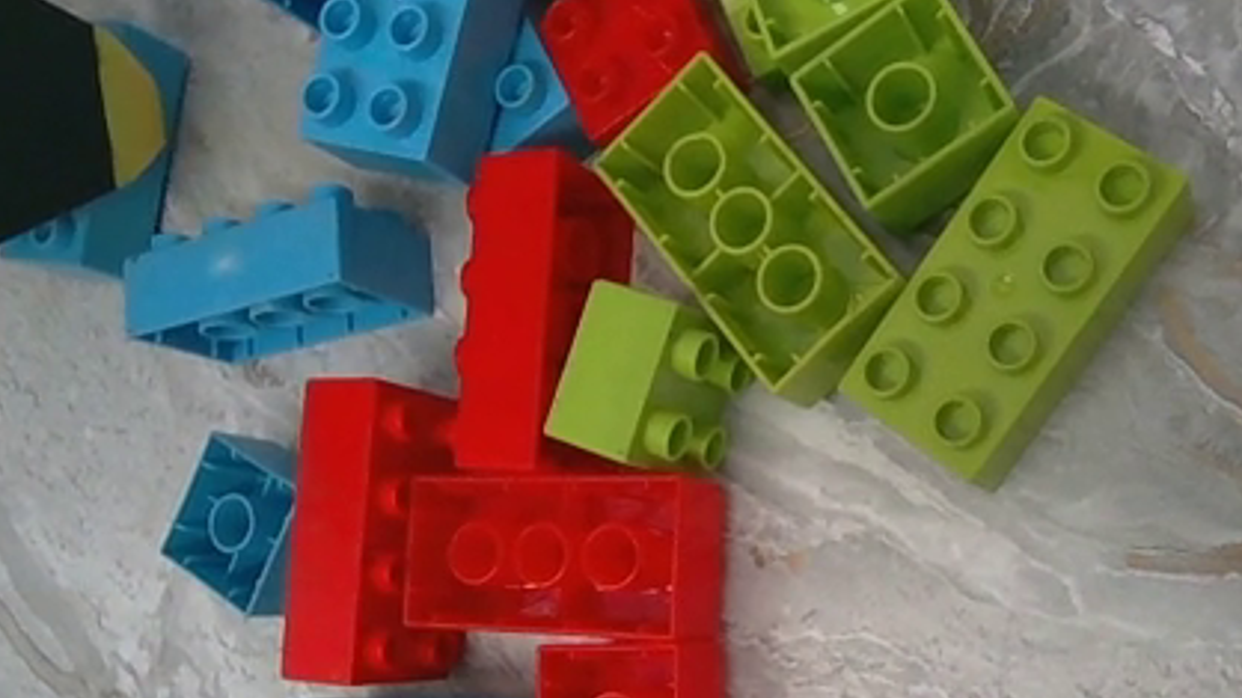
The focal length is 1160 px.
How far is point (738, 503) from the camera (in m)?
0.241
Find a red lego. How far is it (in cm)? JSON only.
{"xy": [548, 224], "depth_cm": 22.6}
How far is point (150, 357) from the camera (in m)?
0.307
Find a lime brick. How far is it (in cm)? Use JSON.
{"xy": [1038, 265], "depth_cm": 19.9}
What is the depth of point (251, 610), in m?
0.258
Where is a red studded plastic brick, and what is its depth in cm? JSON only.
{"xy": [369, 432], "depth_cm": 23.7}
